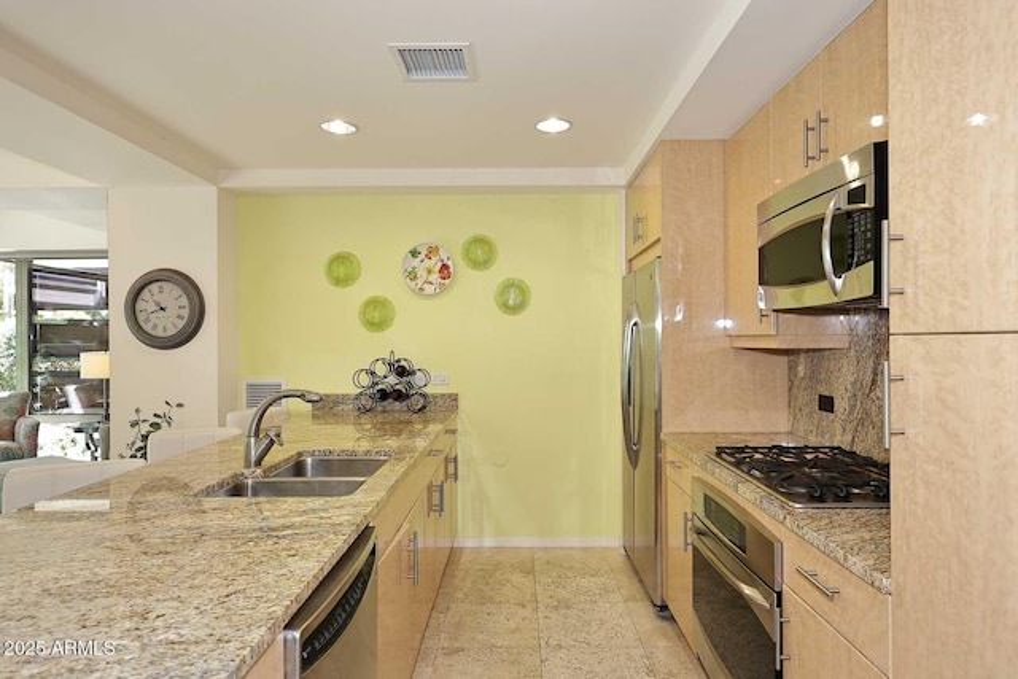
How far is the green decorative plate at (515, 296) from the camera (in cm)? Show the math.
Edge pixels: (512, 278), (512, 315)
Physical size: about 24.9 cm
Size in pixels = 315 - 278 = 37 px
Focal length: about 650 px
Distance = focal length * physical size / size in pixels = 650 * 24.9 / 37 = 437.4 cm
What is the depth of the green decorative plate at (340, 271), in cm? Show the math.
Edge pixels: (324, 269), (361, 269)
Physical size: about 24.6 cm
Size in pixels = 361 - 324 = 37 px
Distance = focal length * physical size / size in pixels = 650 * 24.6 / 37 = 432.2 cm
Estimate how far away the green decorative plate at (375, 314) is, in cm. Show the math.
Edge pixels: (358, 314), (396, 314)
Physical size: about 25.0 cm
Size in pixels = 396 - 358 = 38 px
Distance = focal length * physical size / size in pixels = 650 * 25.0 / 38 = 427.6 cm
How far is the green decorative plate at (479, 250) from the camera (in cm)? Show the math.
Edge pixels: (479, 234), (479, 271)
Physical size: about 24.5 cm
Size in pixels = 271 - 234 = 37 px
Distance = focal length * physical size / size in pixels = 650 * 24.5 / 37 = 430.4 cm
